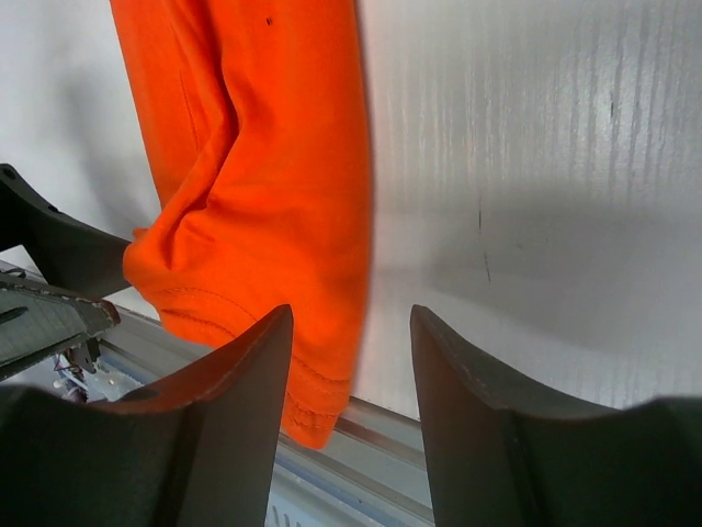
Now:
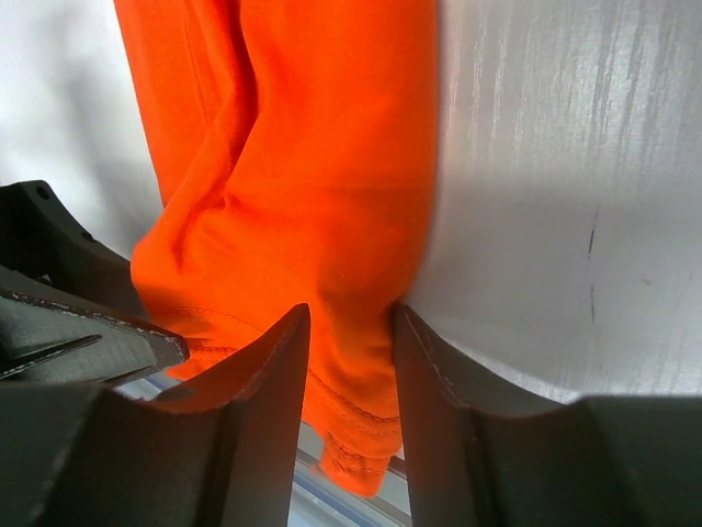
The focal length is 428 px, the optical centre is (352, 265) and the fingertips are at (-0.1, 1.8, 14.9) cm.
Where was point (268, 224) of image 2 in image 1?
[248, 223]
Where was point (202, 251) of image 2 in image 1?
[188, 243]
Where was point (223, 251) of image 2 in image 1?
[206, 243]
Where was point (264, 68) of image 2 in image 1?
[241, 101]
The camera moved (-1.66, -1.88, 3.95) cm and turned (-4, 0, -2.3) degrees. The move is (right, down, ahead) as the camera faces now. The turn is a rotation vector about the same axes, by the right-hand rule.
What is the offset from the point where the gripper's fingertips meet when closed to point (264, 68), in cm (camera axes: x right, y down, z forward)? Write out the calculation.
In image 1: (241, 101)
Lens distortion: small
Without the rotation = (241, 101) rotated by (4, 0, 2.3) degrees = (245, 61)
Parallax in x = 245 - 264 = -19 px
Pixels from centre = 245 - 352 = -107 px
Depth = (focal length × move right - pixels from centre × move ahead) / parallax = (428 × (-1.66) - (-107) × 3.95) / (-19) = (-710.48 - (-422.65)) / (-19) = -287.83 / (-19) = 15.1 cm
Right of the camera = (x - centre x) × depth / focal length = (264 - 352) × 15.1 / 428 = -3.1 cm
Down from the camera = (y - centre y) × depth / focal length = (68 - 265) × 15.1 / 428 = -7.0 cm
From the fingertips = (right, down, depth) - fingertips = (-3.1, -7.0, 15.1) - (-0.1, 1.8, 14.9) = (-3.0, -8.8, 0.2) cm
Between the fingers? no
